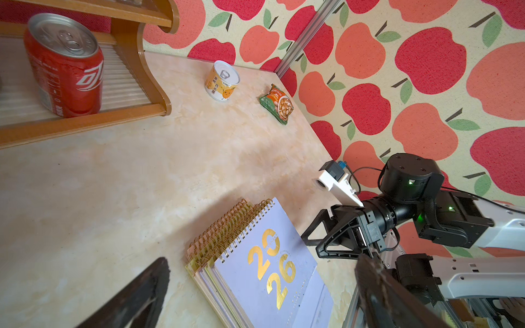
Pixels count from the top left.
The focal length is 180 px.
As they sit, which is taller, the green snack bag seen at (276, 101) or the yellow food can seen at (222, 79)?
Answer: The yellow food can is taller.
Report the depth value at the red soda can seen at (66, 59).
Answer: The camera is 197 millimetres from the red soda can seen at (66, 59).
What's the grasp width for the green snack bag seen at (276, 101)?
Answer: I'd put it at 103 millimetres.
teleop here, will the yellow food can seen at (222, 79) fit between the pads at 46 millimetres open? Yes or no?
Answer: No
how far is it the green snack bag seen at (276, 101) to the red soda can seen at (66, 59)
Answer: I get 508 millimetres.
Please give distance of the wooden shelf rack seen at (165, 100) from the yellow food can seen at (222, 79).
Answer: Close to 160 millimetres.
